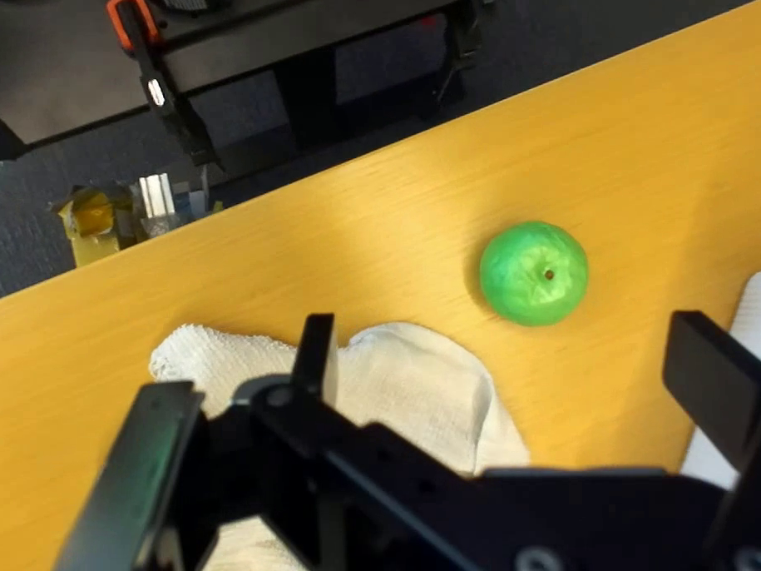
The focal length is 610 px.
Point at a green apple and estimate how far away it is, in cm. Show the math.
Pixel: (535, 273)
Endpoints: (479, 273), (588, 273)
Size in the image = 588 - 479 = 109 px
Actual size ≈ 7.8 cm
Distance from the camera = focal length * actual size / size in the image = 610 * 7.8 / 109 = 43.7 cm
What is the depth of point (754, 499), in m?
0.080
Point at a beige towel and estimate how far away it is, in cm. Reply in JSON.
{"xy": [412, 389], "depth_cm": 47.0}
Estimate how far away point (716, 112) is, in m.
0.509
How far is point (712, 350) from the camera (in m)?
0.139
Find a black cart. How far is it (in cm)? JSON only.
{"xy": [47, 81], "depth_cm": 47.1}
